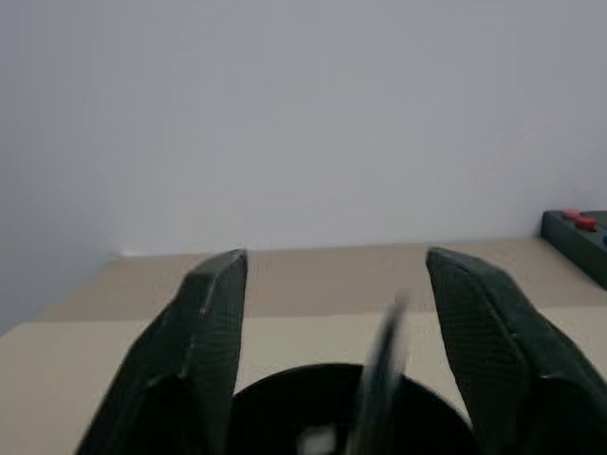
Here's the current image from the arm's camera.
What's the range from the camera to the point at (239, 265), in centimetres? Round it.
It's about 9 centimetres away.
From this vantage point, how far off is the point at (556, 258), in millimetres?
The depth is 492 millimetres.
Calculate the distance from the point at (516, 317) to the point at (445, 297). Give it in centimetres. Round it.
About 3 centimetres apart.
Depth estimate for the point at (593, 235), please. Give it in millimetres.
Its depth is about 464 millimetres.
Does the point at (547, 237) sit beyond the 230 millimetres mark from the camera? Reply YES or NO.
YES.
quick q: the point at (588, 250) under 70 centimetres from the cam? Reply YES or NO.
YES.
